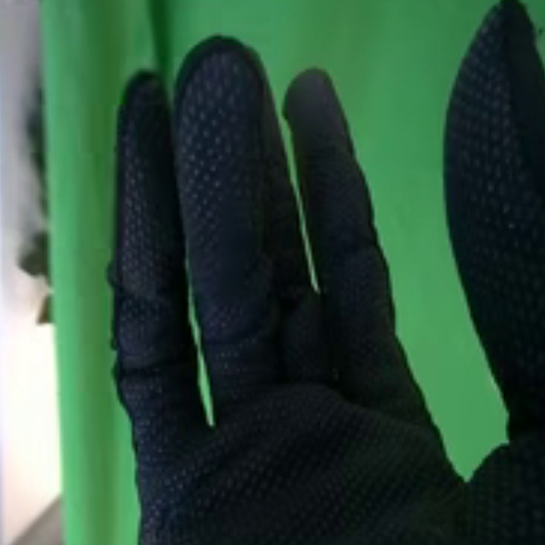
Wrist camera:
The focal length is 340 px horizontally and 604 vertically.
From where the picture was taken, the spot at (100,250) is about 73.6 centimeters away.
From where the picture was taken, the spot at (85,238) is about 72.5 centimeters away.
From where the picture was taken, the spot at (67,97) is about 69.1 centimeters away.
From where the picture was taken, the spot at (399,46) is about 64.3 centimeters away.
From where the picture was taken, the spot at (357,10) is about 64.3 centimeters away.
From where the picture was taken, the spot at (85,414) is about 76.6 centimeters away.
